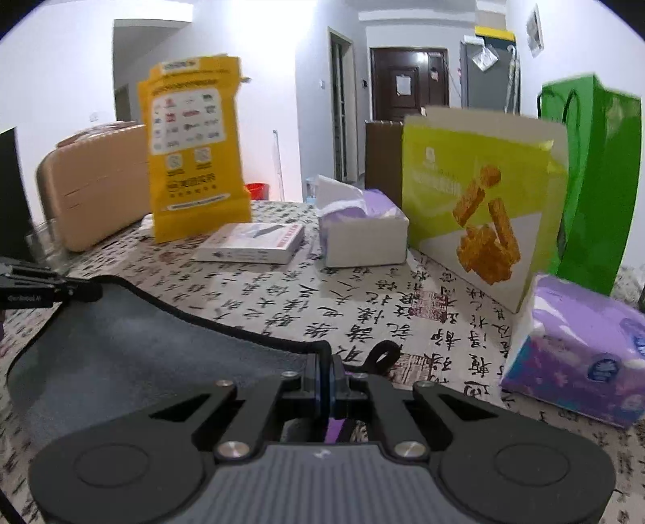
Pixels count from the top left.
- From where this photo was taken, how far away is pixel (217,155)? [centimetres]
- Approx. 41.4 cm.
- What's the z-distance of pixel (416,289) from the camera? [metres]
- Approx. 0.311 m.
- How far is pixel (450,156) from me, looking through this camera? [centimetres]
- Approx. 27.8 cm.
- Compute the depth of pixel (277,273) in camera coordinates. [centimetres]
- Approx. 35.2 cm.
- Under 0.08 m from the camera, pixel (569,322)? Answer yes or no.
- No.
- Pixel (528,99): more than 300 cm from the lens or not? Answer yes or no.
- No.
